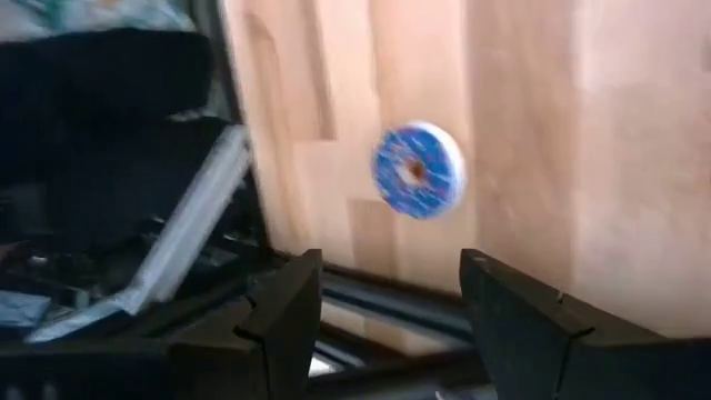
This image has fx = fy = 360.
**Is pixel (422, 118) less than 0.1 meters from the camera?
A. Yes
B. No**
B

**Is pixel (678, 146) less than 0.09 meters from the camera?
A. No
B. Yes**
A

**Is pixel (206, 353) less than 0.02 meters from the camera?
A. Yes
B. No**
B

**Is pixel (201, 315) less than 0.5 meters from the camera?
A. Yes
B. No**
A

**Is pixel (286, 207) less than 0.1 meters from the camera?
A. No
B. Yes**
A

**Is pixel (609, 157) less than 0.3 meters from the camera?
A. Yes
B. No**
A

